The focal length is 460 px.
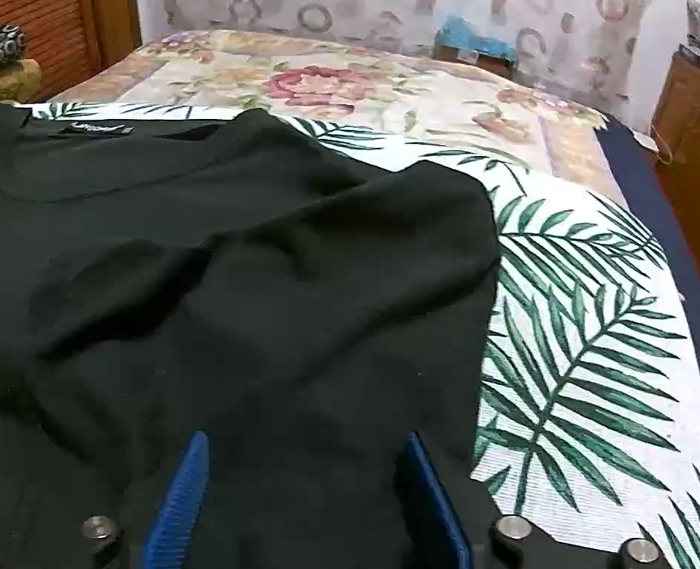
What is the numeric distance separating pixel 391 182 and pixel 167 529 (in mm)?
129

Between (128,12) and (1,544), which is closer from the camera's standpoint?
(1,544)

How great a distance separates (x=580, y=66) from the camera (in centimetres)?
157.6

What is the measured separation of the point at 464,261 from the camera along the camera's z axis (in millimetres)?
157

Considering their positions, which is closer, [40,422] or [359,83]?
[40,422]

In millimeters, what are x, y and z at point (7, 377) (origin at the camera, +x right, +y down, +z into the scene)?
(-109, 28, 114)

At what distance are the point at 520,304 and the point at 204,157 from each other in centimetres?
15.6

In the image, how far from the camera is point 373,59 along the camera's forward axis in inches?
45.15

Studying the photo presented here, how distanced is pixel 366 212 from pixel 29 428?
13.3cm

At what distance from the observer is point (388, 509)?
10.6 centimetres

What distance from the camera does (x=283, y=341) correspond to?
0.131 meters

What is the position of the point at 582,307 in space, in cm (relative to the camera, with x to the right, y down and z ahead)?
(9.7, 0.8, 17.2)

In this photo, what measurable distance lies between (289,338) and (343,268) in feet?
0.108

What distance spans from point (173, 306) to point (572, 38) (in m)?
1.970

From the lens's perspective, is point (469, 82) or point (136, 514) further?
point (469, 82)

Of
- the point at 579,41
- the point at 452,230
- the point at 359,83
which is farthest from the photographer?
the point at 579,41

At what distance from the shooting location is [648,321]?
170 millimetres

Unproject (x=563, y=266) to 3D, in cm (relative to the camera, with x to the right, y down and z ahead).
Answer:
(9.3, -0.9, 18.3)

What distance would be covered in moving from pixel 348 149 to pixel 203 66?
0.999m

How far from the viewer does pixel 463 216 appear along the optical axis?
164 millimetres

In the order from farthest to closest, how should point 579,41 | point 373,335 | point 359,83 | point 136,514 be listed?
1. point 579,41
2. point 359,83
3. point 373,335
4. point 136,514

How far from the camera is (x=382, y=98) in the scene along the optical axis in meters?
0.948

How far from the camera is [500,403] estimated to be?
0.478 ft
